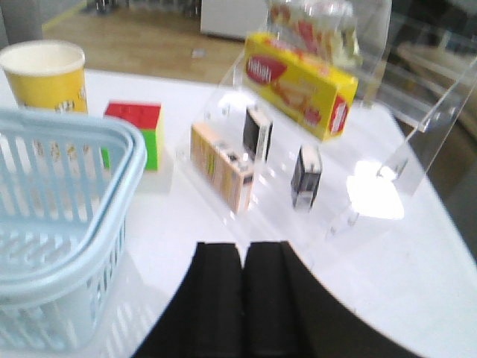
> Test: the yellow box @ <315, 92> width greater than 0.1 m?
No
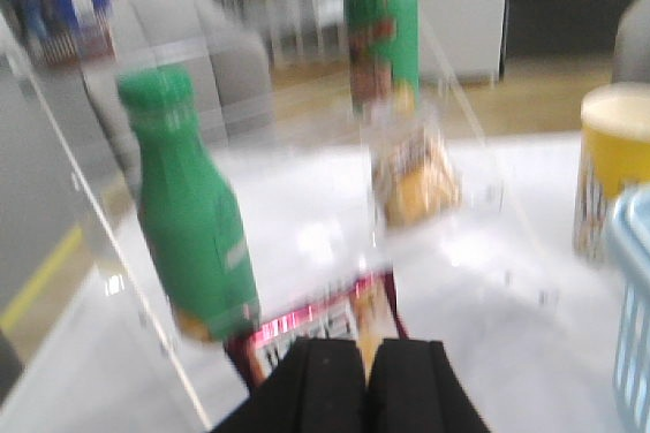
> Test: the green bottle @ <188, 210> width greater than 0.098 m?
No
